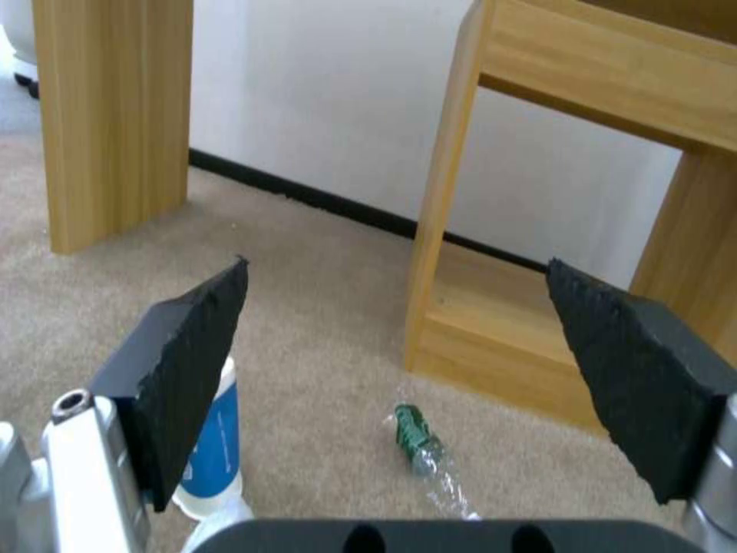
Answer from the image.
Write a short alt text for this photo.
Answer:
A robot gripper with two dark fingers is held open above a beige carpet near light wooden furniture.
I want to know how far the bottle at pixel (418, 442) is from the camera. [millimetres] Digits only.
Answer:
484
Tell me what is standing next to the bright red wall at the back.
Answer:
The wall is white, not red; wooden furniture stands by it.
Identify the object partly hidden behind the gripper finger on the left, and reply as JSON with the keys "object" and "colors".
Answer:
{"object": "cylindrical container", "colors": ["blue", "white"]}
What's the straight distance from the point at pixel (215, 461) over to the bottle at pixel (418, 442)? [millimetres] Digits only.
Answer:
246
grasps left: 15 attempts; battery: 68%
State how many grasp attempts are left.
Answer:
There are 15 grasp attempts left.
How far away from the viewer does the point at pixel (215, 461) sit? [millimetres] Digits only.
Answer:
388
